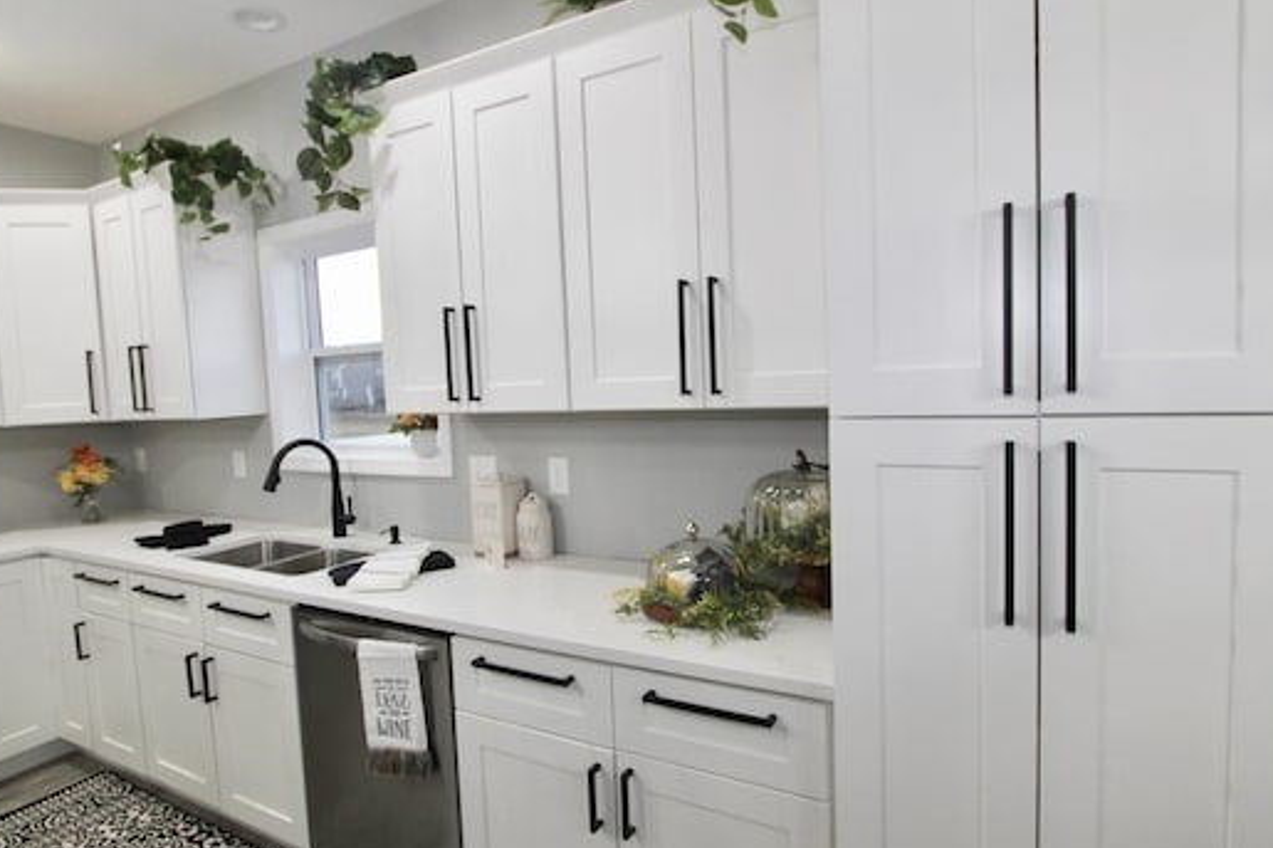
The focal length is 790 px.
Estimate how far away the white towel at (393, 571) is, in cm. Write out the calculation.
Edges: (345, 586), (430, 547)
Physical span ≈ 27.5 cm
Span in the image = sqrt((430 - 345)^2 + (586 - 547)^2) = 94 px
Distance from the camera = focal length * physical span / span in the image = 790 * 27.5 / 94 = 231.1 cm
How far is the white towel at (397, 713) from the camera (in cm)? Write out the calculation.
Edges: (390, 640), (396, 771)
Physical span ≈ 34.3 cm
Span in the image = sqrt((396 - 390)^2 + (771 - 640)^2) = 131 px
Distance from the camera = focal length * physical span / span in the image = 790 * 34.3 / 131 = 206.8 cm
